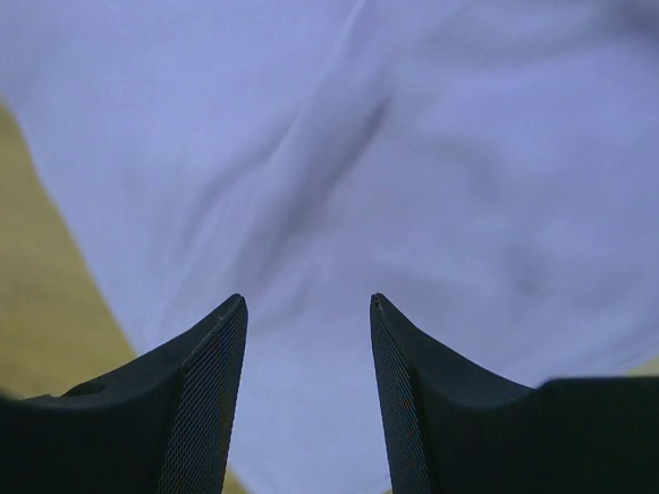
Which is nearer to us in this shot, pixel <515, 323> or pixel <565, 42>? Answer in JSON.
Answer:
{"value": "pixel <565, 42>"}
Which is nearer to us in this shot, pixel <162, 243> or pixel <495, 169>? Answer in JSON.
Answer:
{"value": "pixel <495, 169>"}
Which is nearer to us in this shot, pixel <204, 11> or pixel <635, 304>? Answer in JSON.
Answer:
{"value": "pixel <635, 304>"}
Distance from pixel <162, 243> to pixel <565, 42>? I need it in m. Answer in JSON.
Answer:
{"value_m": 0.238}
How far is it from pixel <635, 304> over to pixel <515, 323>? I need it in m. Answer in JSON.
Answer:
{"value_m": 0.051}
